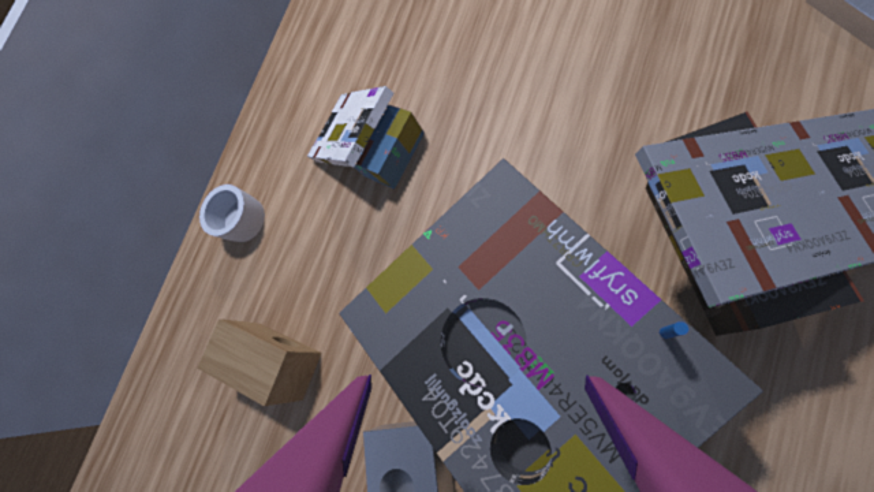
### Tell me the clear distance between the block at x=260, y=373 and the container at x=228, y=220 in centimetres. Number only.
7

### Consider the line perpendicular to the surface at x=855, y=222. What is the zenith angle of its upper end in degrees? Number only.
26

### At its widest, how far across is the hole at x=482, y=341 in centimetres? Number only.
4

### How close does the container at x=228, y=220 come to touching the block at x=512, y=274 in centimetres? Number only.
15

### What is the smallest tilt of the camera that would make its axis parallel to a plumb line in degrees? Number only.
23

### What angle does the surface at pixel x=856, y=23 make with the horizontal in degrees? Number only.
90

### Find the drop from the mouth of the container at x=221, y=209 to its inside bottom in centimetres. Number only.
2

